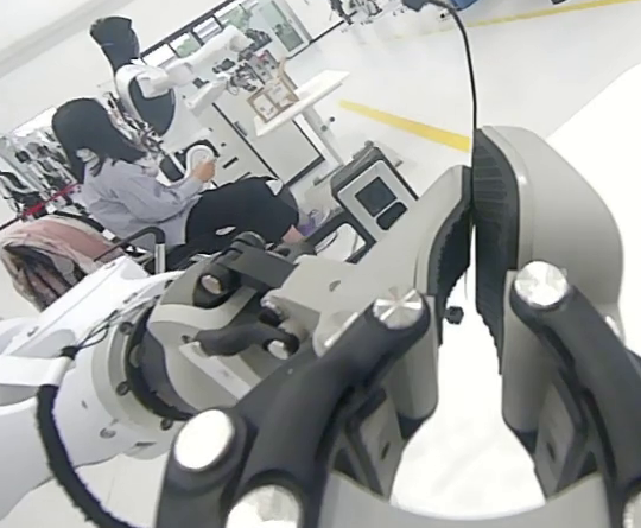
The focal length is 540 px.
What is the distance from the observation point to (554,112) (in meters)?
2.283

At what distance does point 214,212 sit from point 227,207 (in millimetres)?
65

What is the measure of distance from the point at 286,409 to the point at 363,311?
19 millimetres

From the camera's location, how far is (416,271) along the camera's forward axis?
9.5cm

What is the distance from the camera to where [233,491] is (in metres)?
0.079

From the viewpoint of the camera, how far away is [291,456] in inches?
2.91

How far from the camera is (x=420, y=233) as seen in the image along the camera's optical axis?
3.97 inches

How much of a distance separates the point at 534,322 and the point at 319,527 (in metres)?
0.038

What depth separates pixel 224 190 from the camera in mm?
2606

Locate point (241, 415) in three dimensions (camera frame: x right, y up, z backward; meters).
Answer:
(-0.009, -0.020, -0.085)

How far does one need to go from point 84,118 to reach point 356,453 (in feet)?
7.682

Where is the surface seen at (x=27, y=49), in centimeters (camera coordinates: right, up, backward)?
(-271.2, 214.5, -577.0)

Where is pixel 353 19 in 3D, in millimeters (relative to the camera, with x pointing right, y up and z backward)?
(343, 2806, -5818)

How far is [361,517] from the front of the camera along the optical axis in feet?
0.222

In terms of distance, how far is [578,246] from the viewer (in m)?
0.084

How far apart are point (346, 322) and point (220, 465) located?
2.5 cm

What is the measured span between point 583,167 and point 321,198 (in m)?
2.795

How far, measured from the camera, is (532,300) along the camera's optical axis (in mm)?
79
